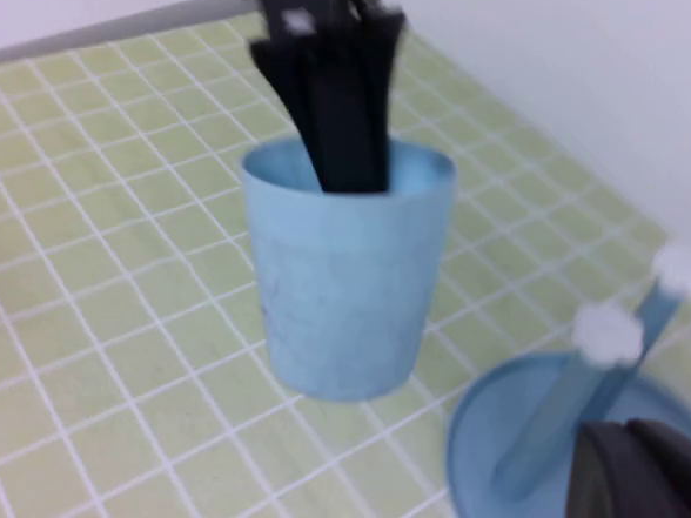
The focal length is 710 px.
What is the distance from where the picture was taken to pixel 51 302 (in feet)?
1.564

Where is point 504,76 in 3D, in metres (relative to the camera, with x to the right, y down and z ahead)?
(0.161, -0.184, 0.728)

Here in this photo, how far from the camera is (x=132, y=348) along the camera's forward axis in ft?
1.505

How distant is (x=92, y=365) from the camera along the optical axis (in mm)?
445

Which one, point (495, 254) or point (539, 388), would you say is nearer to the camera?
point (539, 388)

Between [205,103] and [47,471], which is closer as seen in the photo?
[47,471]

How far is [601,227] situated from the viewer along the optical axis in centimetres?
62.7

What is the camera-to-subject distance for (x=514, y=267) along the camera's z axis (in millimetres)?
574

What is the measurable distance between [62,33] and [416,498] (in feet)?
2.008

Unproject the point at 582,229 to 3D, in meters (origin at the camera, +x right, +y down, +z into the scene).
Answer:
(0.205, -0.025, 0.620)

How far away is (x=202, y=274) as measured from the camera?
1.690ft

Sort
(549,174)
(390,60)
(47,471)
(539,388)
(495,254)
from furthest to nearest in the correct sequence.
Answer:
(549,174) > (495,254) > (539,388) > (47,471) > (390,60)

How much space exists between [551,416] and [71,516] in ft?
0.852

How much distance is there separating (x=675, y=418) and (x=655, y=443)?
0.431 metres

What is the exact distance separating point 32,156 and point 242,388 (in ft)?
0.938

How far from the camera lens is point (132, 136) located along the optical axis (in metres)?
0.621

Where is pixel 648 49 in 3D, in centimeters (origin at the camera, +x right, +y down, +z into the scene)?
(24.5, -17.0, 58.8)

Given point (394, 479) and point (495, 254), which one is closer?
point (394, 479)

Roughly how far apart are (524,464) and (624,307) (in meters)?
0.210

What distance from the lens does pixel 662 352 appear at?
534mm

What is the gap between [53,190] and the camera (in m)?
0.557

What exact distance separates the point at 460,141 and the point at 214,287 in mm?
305

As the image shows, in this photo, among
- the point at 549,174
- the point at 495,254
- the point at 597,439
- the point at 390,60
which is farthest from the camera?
the point at 549,174
